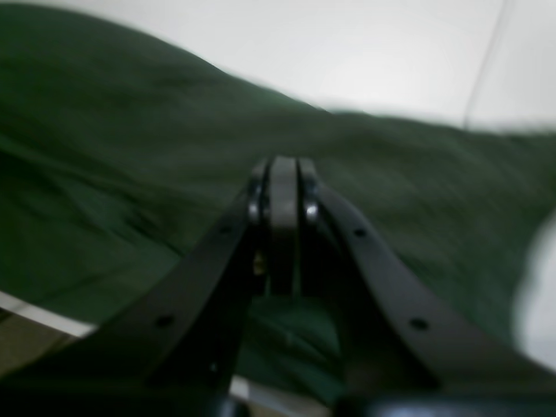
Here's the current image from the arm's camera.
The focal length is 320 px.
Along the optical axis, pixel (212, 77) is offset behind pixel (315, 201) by 108mm.
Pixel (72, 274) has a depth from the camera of 212mm.
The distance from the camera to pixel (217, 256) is 75mm.
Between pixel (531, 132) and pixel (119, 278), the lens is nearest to pixel (531, 132).
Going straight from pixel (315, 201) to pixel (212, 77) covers 144mm.
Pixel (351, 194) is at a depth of 180mm.
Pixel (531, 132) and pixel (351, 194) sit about 109mm from each other.
